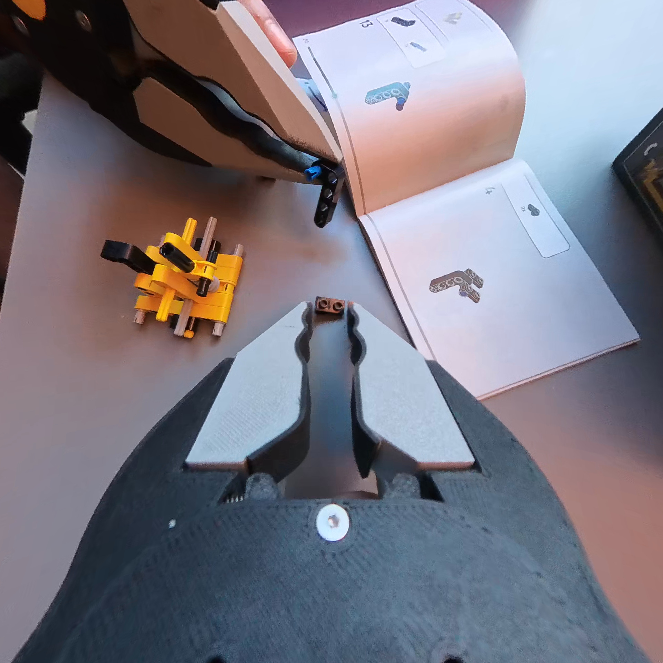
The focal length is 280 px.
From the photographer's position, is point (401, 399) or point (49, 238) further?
point (49, 238)

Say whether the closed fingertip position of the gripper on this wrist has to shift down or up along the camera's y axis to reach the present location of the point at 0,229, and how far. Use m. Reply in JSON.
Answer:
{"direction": "up", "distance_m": 0.069}

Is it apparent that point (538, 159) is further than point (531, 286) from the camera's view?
Yes

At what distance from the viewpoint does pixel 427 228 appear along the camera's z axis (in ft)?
0.523

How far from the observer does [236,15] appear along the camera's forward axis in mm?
101

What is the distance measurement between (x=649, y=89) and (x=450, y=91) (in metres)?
0.140

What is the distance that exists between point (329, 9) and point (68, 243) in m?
0.259

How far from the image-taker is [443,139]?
0.150 meters

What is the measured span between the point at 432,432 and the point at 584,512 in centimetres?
11.4

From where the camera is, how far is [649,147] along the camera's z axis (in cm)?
14.0

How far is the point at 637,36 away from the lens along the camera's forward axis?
0.181m

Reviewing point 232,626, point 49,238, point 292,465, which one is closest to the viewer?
point 232,626

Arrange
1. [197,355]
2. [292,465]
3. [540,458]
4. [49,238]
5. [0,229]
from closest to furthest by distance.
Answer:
[292,465]
[540,458]
[197,355]
[49,238]
[0,229]

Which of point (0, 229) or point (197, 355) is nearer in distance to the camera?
point (197, 355)

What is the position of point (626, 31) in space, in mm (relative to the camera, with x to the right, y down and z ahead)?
(195, -198, 183)

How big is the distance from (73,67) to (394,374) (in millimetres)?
203

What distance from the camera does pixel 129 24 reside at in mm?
122

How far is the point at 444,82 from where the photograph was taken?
0.470 feet

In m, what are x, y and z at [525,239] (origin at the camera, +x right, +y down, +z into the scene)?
(0.107, -0.051, 0.153)

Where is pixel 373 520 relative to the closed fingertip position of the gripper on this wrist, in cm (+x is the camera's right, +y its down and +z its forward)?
(0.8, 4.8, -10.3)

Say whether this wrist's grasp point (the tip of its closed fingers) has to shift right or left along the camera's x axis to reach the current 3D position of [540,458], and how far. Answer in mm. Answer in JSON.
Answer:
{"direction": "right", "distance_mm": 98}

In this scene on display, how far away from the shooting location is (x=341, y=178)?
13.3 cm

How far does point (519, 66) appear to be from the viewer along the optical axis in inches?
5.63

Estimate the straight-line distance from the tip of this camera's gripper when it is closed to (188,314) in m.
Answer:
0.078

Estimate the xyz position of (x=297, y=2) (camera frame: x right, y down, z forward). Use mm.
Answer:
(-27, -262, 221)

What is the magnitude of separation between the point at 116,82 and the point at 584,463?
28.4 centimetres

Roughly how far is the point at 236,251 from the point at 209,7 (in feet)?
0.314
